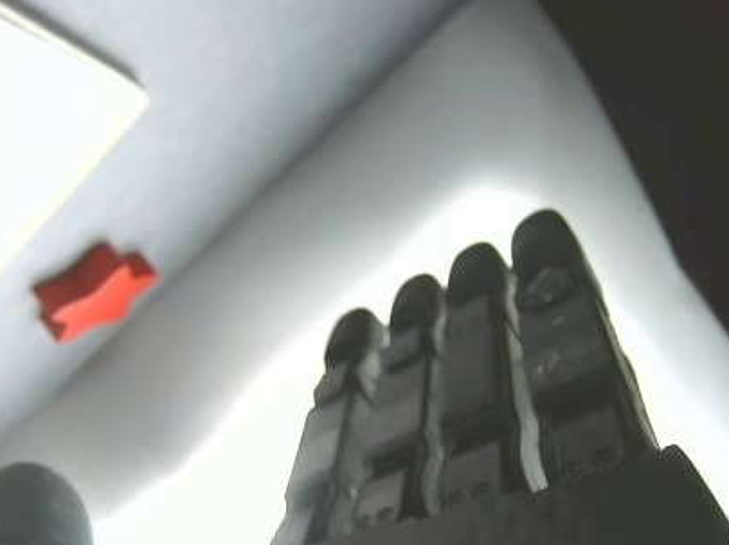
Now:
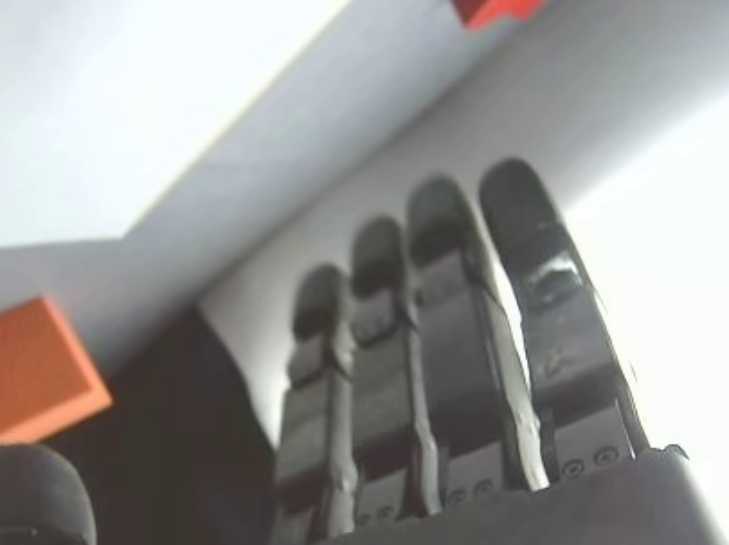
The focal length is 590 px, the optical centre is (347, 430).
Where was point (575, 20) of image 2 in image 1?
[185, 301]
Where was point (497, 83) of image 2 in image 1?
[138, 346]
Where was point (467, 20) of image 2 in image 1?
[58, 339]
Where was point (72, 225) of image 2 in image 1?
out of view
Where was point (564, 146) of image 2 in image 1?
[200, 393]
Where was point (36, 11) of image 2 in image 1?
out of view
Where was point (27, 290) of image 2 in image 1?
out of view
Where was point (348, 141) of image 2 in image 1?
[5, 407]
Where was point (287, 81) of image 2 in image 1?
out of view
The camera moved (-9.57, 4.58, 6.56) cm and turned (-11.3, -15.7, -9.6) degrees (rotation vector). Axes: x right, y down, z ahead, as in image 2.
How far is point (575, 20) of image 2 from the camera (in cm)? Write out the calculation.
In image 1: (185, 301)
Lens distortion: small
With the camera's turn undone = (185, 301) rotated by (11.3, 15.7, 9.6) degrees = (380, 165)
Parallax in x = 380 - 575 = -195 px
Pixels from centre = 380 - 347 = 33 px
Depth = (focal length × move right - pixels from centre × move ahead) / parallax = (590 × (-9.57) - 33 × 6.56) / (-195) = (-5646.3 - 216.48) / (-195) = -5862.78 / (-195) = 30.1 cm
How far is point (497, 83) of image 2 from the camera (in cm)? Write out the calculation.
In image 1: (138, 346)
Lens distortion: small
With the camera's turn undone = (138, 346) rotated by (11.3, 15.7, 9.6) degrees = (328, 209)
Parallax in x = 328 - 497 = -169 px
Pixels from centre = 328 - 347 = -19 px
Depth = (focal length × move right - pixels from centre × move ahead) / parallax = (590 × (-9.57) - (-19) × 6.56) / (-169) = (-5646.3 - (-124.64)) / (-169) = -5521.66 / (-169) = 32.7 cm
